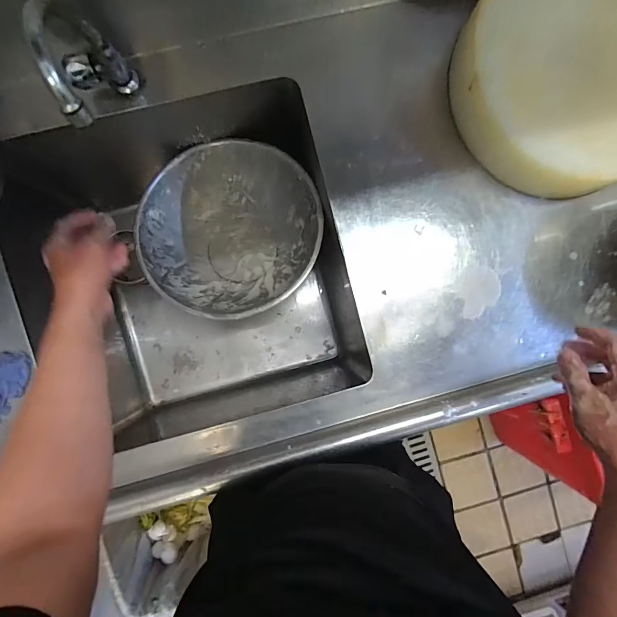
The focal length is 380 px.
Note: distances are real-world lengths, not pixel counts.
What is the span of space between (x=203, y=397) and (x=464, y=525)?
1121 mm

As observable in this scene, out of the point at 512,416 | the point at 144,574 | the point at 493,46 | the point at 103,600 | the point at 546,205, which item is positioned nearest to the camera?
the point at 493,46

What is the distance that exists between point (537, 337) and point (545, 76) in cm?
38.4

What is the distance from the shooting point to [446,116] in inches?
24.48

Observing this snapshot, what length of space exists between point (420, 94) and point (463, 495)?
53.39 inches

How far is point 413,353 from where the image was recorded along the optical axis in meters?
0.614

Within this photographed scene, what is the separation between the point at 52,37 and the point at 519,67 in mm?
660

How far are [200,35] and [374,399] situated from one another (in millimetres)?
616

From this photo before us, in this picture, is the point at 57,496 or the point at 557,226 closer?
the point at 57,496

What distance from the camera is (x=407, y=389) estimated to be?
0.607 m

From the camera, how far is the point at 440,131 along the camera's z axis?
0.622m

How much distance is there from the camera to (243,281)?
819 mm

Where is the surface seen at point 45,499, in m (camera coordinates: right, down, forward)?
(-0.229, 0.168, 0.325)

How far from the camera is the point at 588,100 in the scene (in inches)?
21.40

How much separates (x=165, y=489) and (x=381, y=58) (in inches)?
29.40

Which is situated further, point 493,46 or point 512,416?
point 512,416

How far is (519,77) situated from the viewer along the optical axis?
56.0 cm

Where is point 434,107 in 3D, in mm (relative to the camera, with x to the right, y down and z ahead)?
(201, -314, 620)

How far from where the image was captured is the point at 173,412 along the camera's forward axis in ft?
3.101

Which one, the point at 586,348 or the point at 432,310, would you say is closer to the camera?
the point at 586,348

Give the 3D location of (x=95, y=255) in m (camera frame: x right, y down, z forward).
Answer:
(-0.246, -0.058, 0.452)

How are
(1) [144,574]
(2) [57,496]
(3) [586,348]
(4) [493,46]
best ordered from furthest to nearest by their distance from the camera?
(1) [144,574], (4) [493,46], (3) [586,348], (2) [57,496]

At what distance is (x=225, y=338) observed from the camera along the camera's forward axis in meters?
0.930
